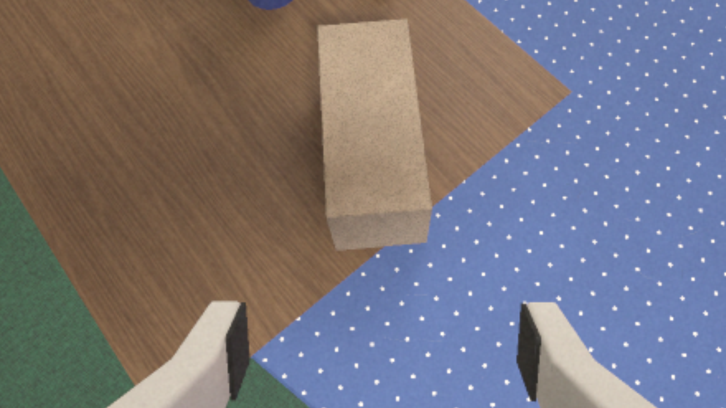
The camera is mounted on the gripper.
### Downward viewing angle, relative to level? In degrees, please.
69

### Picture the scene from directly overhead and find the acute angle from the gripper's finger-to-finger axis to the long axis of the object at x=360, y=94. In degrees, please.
85

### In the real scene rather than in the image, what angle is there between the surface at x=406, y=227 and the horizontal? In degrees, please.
90

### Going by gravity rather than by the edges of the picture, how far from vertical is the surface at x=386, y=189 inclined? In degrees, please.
90

